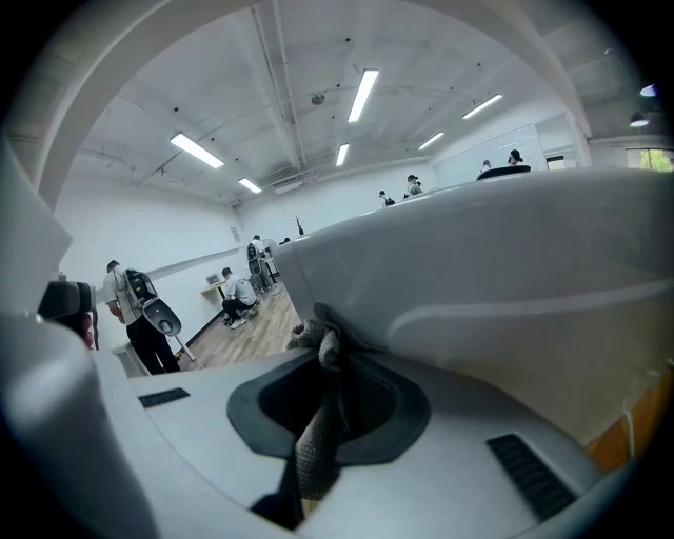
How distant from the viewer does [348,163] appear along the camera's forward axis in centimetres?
473.5

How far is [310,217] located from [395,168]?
343.0cm

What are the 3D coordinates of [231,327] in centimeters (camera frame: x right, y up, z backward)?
(-188.9, -107.5, -247.8)

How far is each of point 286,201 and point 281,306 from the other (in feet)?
12.825

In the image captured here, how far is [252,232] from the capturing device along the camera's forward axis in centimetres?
540.2

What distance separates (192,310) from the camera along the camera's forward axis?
2.548 m

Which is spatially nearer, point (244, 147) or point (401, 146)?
point (244, 147)

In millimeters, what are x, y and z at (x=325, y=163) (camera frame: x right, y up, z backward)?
(-338, 3434, -4695)

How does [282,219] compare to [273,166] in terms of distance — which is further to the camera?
[282,219]

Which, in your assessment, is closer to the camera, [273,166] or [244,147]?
[244,147]

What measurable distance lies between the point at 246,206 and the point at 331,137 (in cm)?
372.8

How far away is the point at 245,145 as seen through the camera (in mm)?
2751

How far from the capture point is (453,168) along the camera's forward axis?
398.7 cm

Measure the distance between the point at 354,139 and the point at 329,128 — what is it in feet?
3.708

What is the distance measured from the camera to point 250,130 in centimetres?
235.9

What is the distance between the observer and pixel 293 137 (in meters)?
3.112

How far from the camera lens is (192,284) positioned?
2727 mm
